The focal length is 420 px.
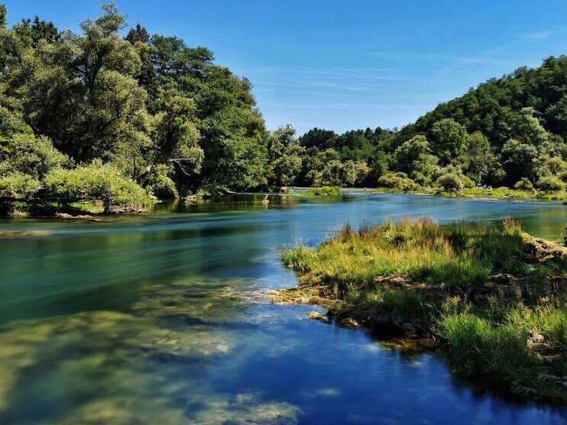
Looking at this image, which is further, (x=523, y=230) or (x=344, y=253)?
(x=523, y=230)

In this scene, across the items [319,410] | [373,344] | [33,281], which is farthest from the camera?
[33,281]

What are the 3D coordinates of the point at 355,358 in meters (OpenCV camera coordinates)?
(1.38, 2.79, 8.02)

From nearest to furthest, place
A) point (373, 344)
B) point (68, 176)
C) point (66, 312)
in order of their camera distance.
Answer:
point (373, 344)
point (66, 312)
point (68, 176)

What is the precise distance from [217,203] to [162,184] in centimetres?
750

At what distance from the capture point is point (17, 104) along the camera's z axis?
40.2 m

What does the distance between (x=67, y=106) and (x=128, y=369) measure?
39.6 m

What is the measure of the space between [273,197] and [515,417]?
2680 inches

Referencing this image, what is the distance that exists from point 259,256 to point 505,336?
13.3 meters

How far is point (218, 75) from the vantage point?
73918 millimetres

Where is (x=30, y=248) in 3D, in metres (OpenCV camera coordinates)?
(-12.07, 1.73, 21.05)

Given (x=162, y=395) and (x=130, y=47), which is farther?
(x=130, y=47)

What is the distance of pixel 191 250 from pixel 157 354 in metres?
12.9

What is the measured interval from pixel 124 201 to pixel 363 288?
31.6 metres

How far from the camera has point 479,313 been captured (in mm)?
8639

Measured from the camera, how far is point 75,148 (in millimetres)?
43747

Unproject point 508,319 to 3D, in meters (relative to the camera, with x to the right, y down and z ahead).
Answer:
(4.36, 2.06, 7.94)

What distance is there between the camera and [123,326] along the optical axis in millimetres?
10129

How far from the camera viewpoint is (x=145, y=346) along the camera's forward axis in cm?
881

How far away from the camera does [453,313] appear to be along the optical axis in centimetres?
875

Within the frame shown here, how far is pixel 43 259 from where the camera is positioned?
1846 centimetres

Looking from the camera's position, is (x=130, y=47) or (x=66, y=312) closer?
(x=66, y=312)

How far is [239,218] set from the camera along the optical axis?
36.9 meters
